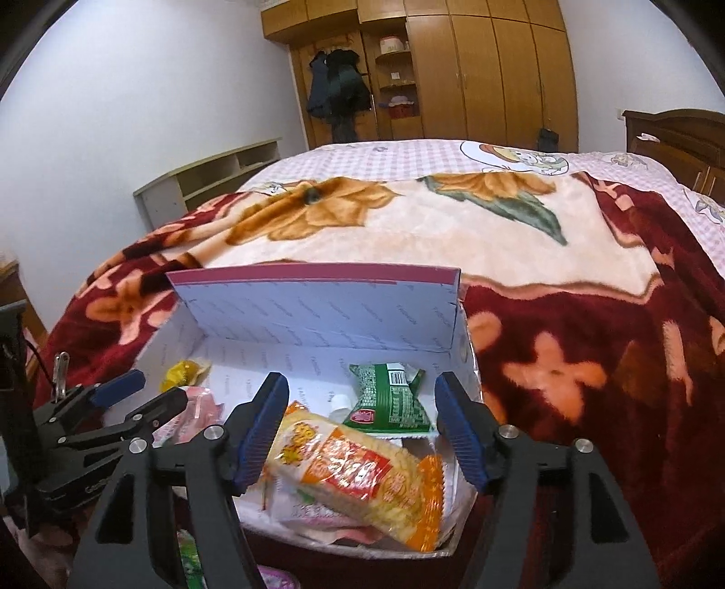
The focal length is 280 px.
Prompt: Hey, which is nearer the camera, the surface at column 422, row 446 or the orange cracker pack @ column 358, row 480?
Response: The orange cracker pack @ column 358, row 480 is the nearer one.

Prompt: How much distance separates the camera from the surface at column 461, row 83 in cm?
Response: 181.8 centimetres, roughly.

Prompt: Which is closer to the camera if you compare the green packet @ column 390, row 399 and the surface at column 596, row 315?
Response: It's the green packet @ column 390, row 399.

Prompt: From this vantage point, how far off is the surface at column 252, row 435 in cm?
Response: The surface at column 252, row 435 sits about 7.2 centimetres away.

